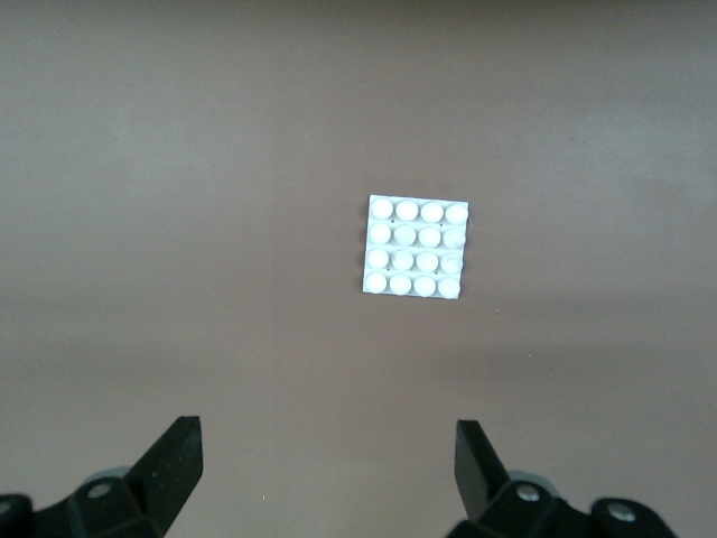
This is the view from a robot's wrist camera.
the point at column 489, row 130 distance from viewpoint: 548 millimetres
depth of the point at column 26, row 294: 583 millimetres
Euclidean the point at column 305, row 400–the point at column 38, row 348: 375 millimetres
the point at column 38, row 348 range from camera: 593 millimetres
